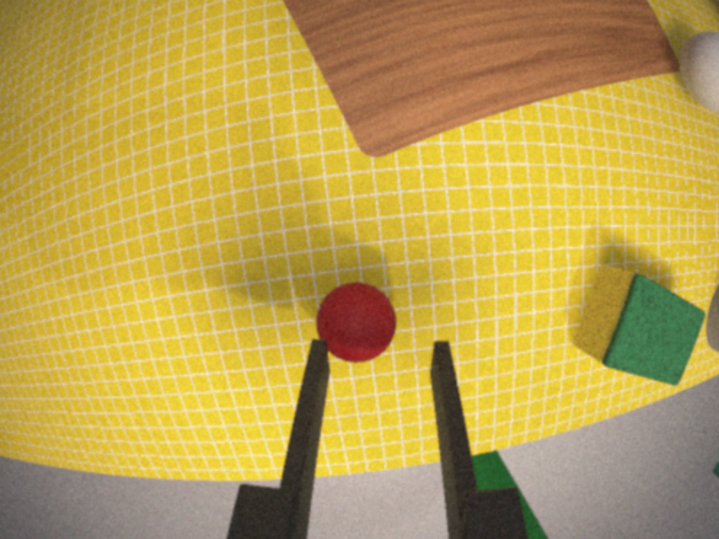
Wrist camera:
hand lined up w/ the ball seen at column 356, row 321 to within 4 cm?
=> yes
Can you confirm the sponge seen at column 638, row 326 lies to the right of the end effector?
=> yes
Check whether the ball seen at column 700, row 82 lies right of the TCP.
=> yes
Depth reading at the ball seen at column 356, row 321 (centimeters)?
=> 15.4
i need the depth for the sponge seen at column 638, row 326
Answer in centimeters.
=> 16.7
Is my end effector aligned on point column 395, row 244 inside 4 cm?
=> yes
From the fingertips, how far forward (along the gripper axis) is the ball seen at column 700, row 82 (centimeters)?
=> 9.1
